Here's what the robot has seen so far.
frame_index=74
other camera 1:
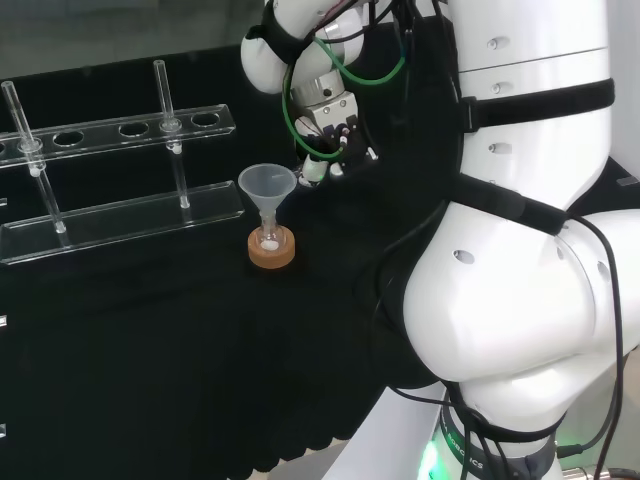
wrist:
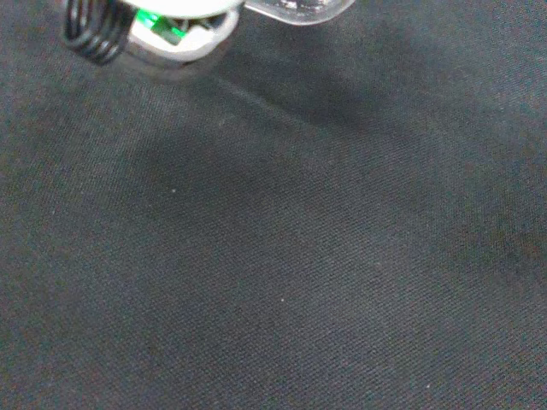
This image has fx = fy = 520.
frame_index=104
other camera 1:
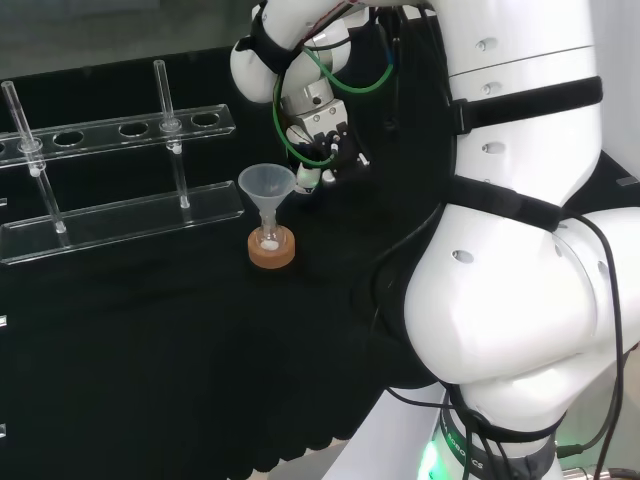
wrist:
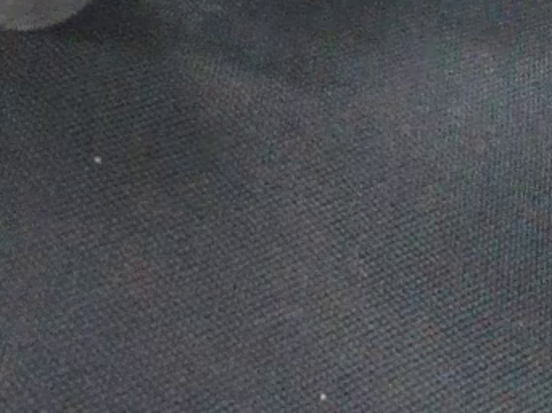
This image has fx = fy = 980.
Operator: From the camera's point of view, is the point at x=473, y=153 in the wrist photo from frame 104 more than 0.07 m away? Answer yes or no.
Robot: yes
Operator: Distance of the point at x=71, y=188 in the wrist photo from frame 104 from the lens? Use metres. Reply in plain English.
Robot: About 0.117 m.
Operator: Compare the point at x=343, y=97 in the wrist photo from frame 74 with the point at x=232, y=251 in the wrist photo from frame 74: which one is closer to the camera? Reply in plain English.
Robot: The closer one is the point at x=232, y=251 in the wrist photo from frame 74.
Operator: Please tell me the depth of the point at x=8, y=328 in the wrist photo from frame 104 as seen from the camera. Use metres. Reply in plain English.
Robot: Depth: 0.108 m.
